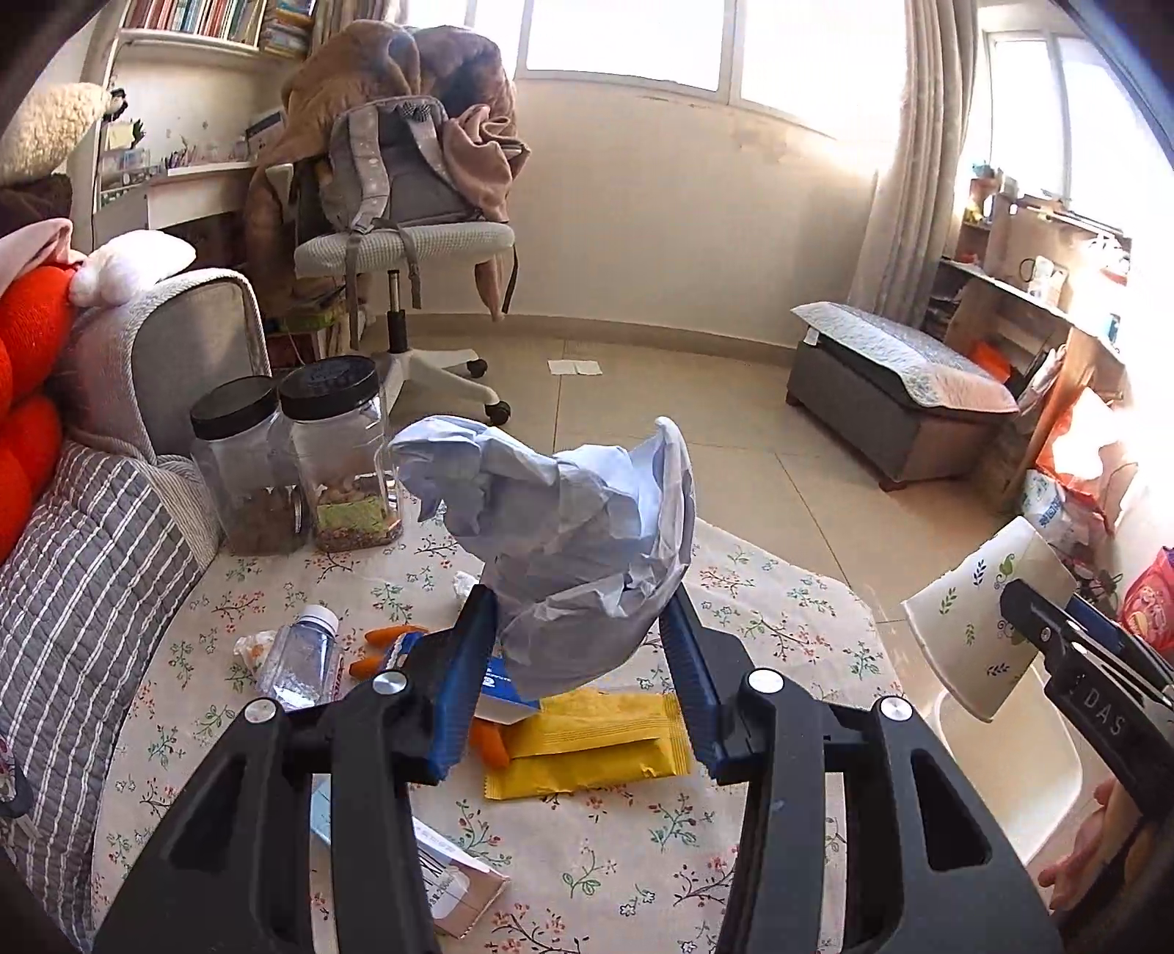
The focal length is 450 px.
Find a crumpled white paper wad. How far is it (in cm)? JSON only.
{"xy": [573, 536], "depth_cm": 10.0}
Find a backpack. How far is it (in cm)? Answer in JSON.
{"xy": [404, 213], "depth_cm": 77.7}
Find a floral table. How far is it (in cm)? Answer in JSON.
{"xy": [771, 610], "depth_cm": 37.1}
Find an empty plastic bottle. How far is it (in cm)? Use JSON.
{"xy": [301, 657], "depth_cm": 25.1}
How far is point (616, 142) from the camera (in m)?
1.280
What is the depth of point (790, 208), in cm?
137.9
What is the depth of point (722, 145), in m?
1.260
